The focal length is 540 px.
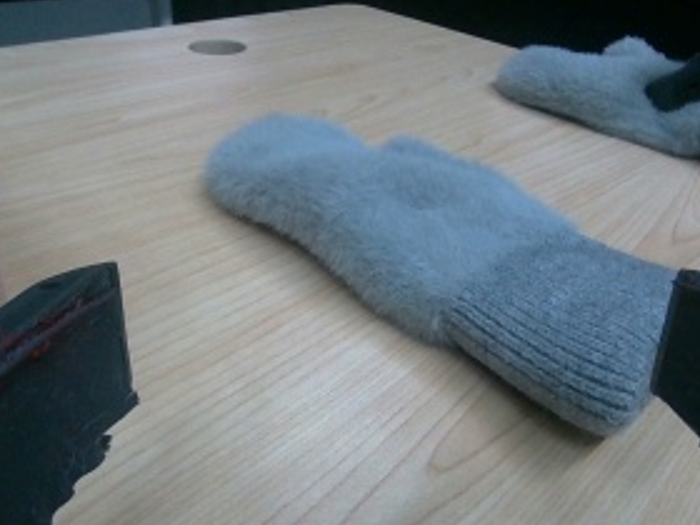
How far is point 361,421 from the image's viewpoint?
0.542ft

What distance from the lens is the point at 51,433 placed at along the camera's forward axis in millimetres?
68

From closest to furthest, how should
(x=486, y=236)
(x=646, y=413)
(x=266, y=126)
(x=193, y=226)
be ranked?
(x=646, y=413) → (x=486, y=236) → (x=193, y=226) → (x=266, y=126)

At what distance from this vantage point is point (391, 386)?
0.177 metres

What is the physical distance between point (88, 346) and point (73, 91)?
1.170ft

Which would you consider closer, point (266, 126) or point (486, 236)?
point (486, 236)

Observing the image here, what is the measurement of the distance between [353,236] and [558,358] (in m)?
0.088

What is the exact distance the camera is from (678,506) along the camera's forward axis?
150 millimetres

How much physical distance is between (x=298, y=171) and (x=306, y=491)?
0.134 m

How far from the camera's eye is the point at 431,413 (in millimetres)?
169

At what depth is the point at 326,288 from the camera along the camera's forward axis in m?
0.216

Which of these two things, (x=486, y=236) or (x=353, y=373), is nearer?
(x=353, y=373)

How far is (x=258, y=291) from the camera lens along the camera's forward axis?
211 mm

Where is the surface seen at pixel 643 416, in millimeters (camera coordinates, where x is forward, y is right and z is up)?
(174, 94, -49)

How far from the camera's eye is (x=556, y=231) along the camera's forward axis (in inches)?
8.52

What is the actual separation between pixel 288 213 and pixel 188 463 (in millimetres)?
112

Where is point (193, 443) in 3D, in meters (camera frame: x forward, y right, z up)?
(0.154, -0.045, -0.052)

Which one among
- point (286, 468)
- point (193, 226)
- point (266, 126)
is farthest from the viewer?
point (266, 126)

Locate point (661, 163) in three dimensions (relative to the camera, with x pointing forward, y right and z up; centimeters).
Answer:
(34.1, 19.4, 6.2)

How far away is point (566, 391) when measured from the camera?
15.4 cm

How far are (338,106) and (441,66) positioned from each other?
0.479ft

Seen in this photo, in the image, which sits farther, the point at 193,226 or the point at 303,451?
the point at 193,226

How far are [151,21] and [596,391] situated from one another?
1.287 m
